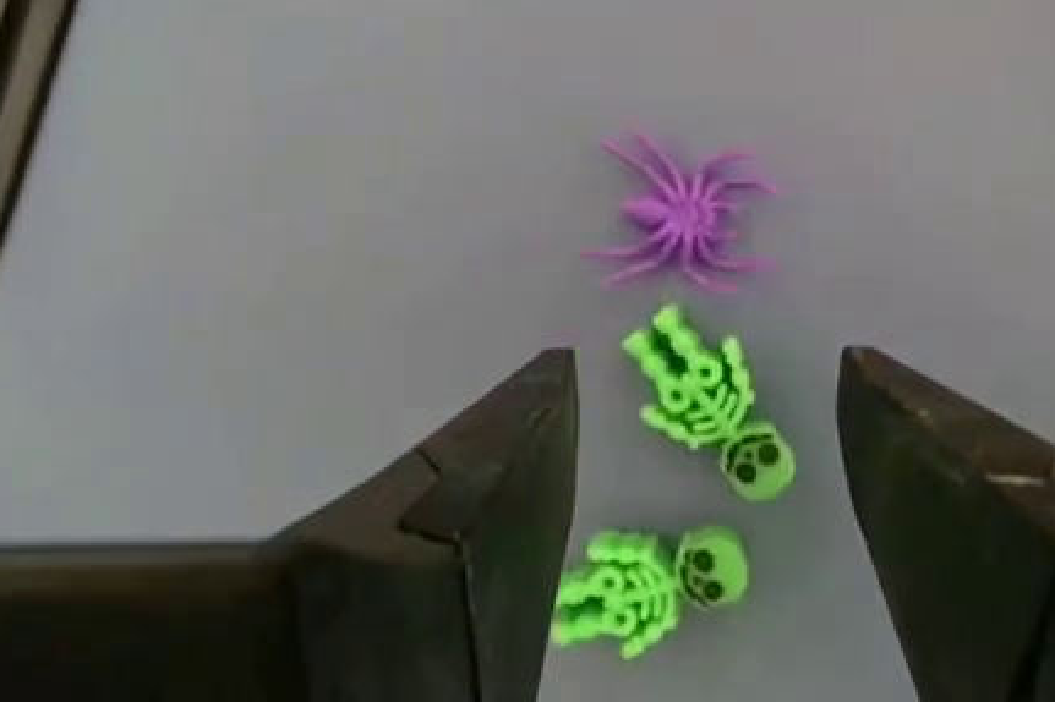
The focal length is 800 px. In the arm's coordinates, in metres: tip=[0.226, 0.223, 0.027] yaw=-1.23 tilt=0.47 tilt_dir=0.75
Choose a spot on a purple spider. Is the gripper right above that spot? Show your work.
Purple spider: pixel (684, 211)
Spot straight below the gripper: (721, 389)
Offset right in the picture ≈ -0.007 m
Offset up in the picture ≈ 0.029 m
Picture right, in the arm's axes = (cos(yaw), sin(yaw)) = (cos(-1.23), sin(-1.23)) = (0.334, -0.942)
Picture up, in the arm's axes = (-sin(yaw), cos(yaw)) = (0.942, 0.334)
Move = offset right * picture right + offset up * picture up = -0.007 * (0.334, -0.942) + 0.029 * (0.942, 0.334) = (0.025, 0.016) m
Goal = tip + move = (0.226, 0.223) + (0.025, 0.016) = (0.251, 0.239) m
Distance to move = sqrt(0.025^2 + 0.016^2) = 0.030 m
Lined up (within 0.02 m)? 0.030 >= 0.02, so no
